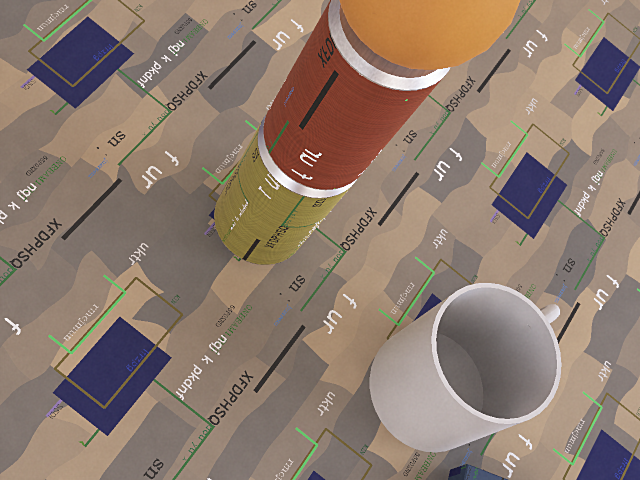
From the camera's viewpoint, is the can at (340, 106) closer in than the mug at (477, 363)?

Yes.

Let me check the distance from the mug at (477, 363) to the can at (340, 106).

275 mm.

Report the depth value at the point at (369, 34).

401 mm.

Tell me the distance from the camera to the point at (595, 230).

753 mm.

How far is the point at (466, 362) away from the point at (328, 54)?

300 mm.

Quick one: depth of the point at (321, 329)?

644 mm.

From where this photo was taken, how far away is the point at (526, 305)?

588 mm.

What's the length of the vector from the point at (595, 230) to the point at (487, 441)?

206 mm.

